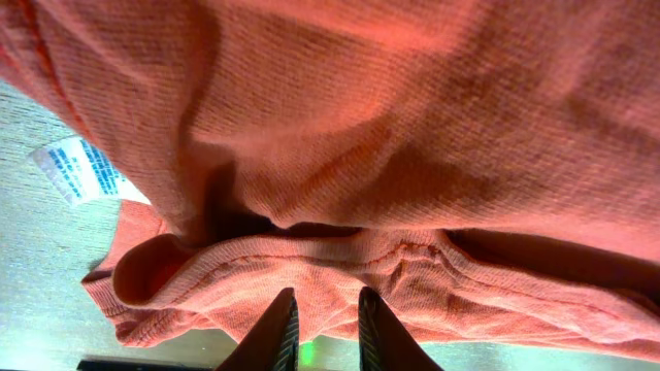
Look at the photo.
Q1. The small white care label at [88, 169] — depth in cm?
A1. 10.2 centimetres

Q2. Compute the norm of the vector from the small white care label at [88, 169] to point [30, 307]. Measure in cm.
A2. 15.4 centimetres

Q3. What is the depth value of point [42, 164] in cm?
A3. 10.1 centimetres

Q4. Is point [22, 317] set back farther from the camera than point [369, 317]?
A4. Yes

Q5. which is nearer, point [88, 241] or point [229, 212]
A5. Point [229, 212]

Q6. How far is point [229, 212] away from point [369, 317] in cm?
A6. 5.3 centimetres

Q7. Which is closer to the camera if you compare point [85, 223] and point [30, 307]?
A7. Point [85, 223]

